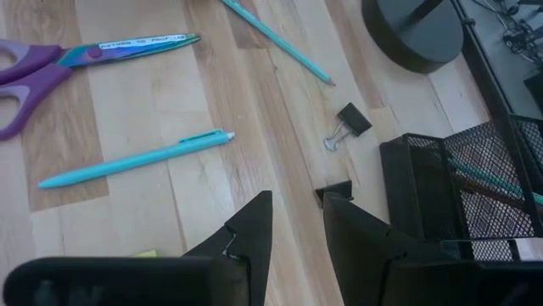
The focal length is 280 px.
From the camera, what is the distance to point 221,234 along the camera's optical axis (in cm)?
7.0

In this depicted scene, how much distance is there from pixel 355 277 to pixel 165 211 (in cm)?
16.9

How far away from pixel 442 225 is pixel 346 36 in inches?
9.39

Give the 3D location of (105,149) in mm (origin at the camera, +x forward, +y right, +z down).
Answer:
(206, -125, -4)

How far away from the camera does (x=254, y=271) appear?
66 mm

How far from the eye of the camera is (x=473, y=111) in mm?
386

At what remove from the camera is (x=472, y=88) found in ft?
1.318

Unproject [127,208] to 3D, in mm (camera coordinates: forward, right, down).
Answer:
(200, -105, 40)

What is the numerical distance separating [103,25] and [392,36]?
1.011ft

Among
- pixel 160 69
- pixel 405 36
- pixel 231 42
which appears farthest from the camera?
pixel 405 36

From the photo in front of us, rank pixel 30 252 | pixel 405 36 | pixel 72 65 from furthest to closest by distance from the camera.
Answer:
1. pixel 405 36
2. pixel 72 65
3. pixel 30 252

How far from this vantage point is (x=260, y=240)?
71 mm

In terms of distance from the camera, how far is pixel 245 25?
0.286 metres

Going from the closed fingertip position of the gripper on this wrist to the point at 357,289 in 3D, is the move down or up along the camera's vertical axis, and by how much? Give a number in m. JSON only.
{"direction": "down", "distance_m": 0.018}

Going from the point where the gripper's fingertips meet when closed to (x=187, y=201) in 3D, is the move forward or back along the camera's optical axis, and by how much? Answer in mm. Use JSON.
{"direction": "forward", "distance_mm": 107}

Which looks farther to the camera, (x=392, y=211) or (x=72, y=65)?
(x=392, y=211)

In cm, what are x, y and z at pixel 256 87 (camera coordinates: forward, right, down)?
(26.9, -1.5, -6.5)

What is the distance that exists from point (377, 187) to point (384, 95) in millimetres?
117

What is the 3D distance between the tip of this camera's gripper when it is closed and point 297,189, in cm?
14.5

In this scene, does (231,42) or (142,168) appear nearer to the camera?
(142,168)

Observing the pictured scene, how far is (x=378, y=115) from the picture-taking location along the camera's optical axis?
31.8 centimetres

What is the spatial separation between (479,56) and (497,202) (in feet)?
0.848

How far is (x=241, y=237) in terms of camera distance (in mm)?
67

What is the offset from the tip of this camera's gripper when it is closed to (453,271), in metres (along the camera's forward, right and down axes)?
(-0.069, 0.016, -0.001)

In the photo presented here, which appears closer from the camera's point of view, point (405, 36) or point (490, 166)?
point (490, 166)

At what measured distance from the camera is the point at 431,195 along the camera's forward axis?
290 millimetres

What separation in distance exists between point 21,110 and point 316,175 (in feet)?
0.766
